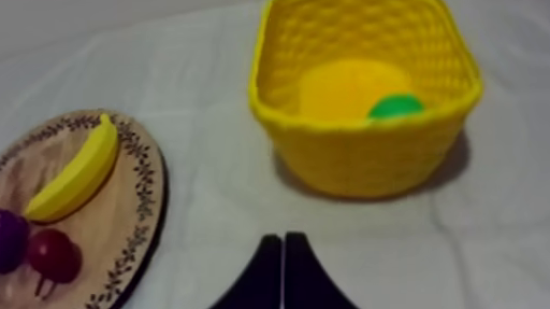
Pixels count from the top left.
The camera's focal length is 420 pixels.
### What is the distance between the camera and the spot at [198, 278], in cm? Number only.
33.2

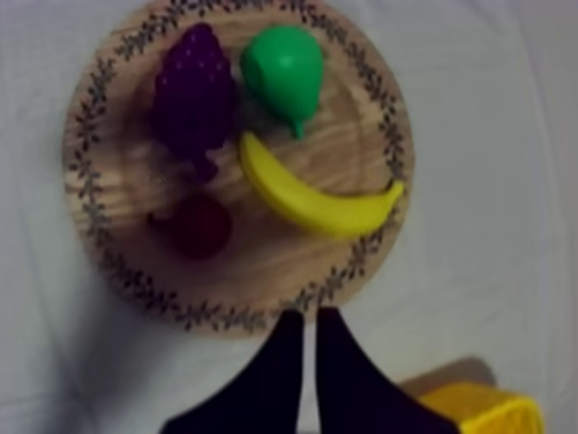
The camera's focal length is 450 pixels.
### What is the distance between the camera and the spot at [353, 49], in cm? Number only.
39.0

